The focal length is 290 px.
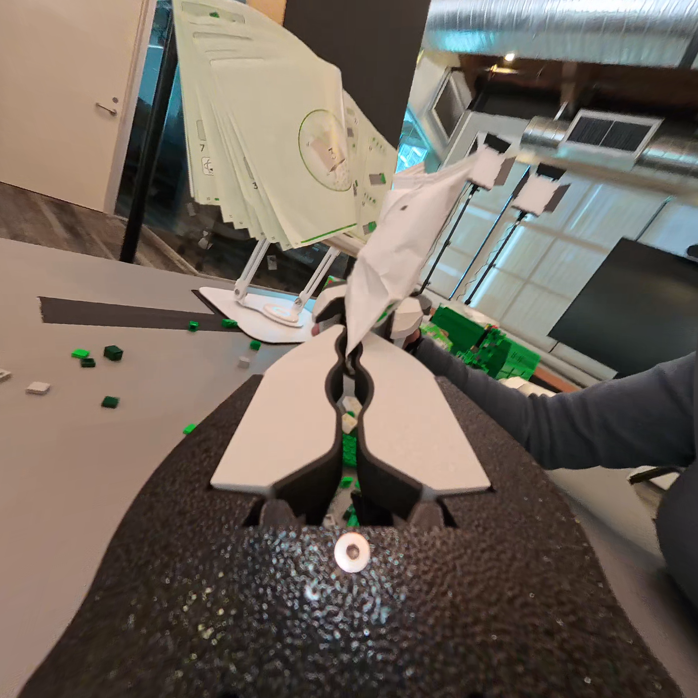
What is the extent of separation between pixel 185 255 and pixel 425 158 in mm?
3600

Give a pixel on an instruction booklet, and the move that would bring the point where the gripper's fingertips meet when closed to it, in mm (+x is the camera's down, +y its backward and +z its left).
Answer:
(283, 151), offset (-202, -169, 70)

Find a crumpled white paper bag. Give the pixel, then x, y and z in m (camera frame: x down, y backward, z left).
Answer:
(396,245), at (-0.043, -0.123, -0.020)

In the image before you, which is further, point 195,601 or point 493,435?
point 493,435

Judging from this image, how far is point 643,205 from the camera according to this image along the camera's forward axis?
338.9cm

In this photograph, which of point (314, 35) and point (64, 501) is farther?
point (314, 35)

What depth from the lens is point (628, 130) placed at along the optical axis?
9.023 feet

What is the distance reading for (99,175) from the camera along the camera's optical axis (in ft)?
9.159

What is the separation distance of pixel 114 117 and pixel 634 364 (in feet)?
16.317

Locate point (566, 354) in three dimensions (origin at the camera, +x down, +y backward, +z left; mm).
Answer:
(77, -3749, -2781)

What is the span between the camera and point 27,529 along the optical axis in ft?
0.406

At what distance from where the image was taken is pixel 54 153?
99.30 inches

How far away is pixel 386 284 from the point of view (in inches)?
4.74

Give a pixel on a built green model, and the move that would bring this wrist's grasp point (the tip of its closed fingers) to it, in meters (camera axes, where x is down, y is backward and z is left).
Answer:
(487, 351), offset (0.015, -0.567, -0.336)

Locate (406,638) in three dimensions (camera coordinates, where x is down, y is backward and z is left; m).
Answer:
(0.040, -0.041, -0.008)

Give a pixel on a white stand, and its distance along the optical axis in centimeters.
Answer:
(272, 313), 47.7 centimeters

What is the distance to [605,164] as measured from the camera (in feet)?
9.852

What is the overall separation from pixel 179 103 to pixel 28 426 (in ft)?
14.376

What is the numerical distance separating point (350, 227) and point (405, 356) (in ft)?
0.990

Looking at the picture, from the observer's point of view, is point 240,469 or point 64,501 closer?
point 240,469

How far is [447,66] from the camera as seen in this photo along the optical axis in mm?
3318

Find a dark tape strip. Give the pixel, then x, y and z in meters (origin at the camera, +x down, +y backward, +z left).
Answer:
(113, 313), at (-0.035, -0.292, 0.235)
